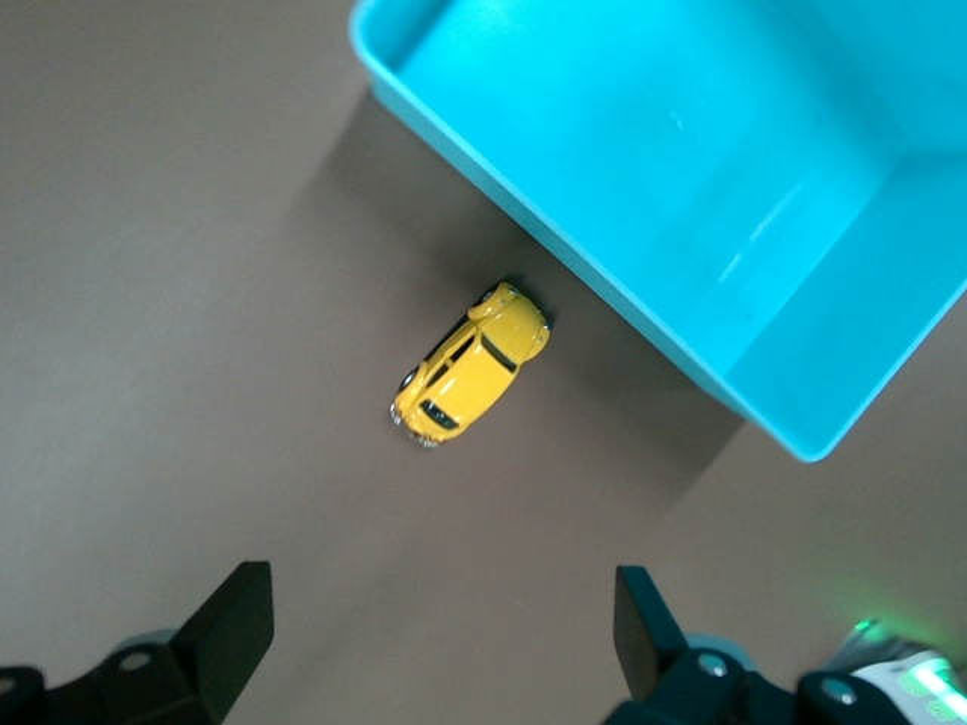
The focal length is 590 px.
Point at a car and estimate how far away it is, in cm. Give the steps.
Pixel: (502, 333)
Edges: (410, 431), (532, 302)
Span in pixels = √((532 − 410)² + (431 − 302)²) = 178 px
Real span ≈ 11.0 cm
Depth = focal length × real span / span in pixels = 590 × 11.0 / 178 = 36.5 cm
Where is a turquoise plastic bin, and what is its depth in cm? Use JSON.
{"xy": [744, 166], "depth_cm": 38.5}
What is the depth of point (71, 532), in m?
0.343
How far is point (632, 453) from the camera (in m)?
0.420
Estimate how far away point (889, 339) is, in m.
0.338
